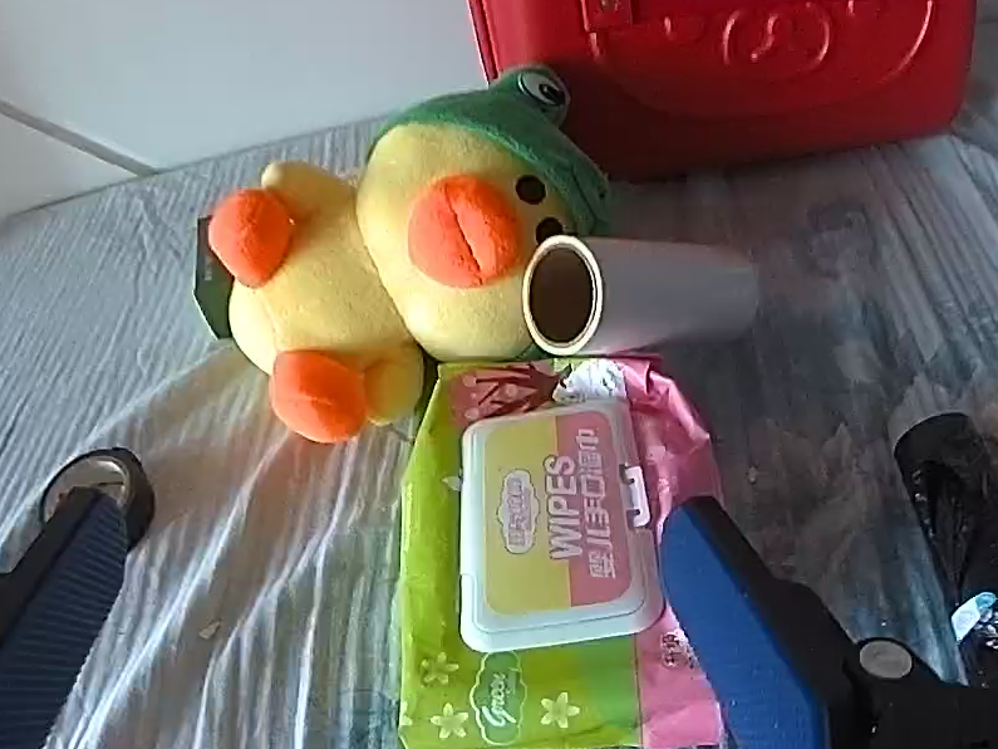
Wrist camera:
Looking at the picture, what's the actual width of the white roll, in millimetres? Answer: Just about 41 millimeters.
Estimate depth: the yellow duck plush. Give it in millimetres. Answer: The camera is 314 millimeters from the yellow duck plush.
